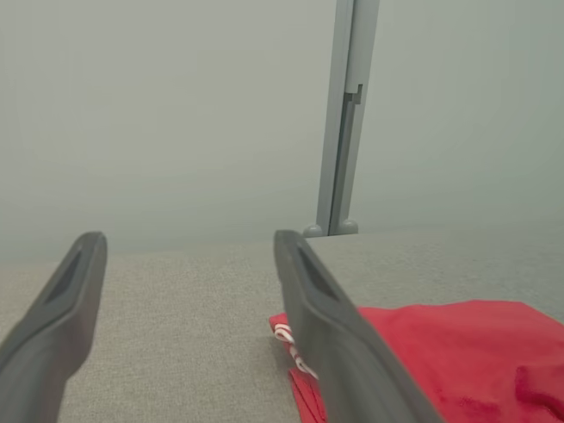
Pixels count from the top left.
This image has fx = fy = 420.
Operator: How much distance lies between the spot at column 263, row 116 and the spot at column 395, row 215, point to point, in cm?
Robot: 35.9 centimetres
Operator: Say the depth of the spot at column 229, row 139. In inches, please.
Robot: 28.9 inches
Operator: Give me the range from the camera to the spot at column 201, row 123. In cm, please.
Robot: 70.7 centimetres
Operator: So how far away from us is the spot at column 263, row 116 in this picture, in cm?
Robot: 74.1 centimetres
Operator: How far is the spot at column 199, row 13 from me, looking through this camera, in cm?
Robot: 64.1 centimetres
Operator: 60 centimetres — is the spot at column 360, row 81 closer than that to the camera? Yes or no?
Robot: No
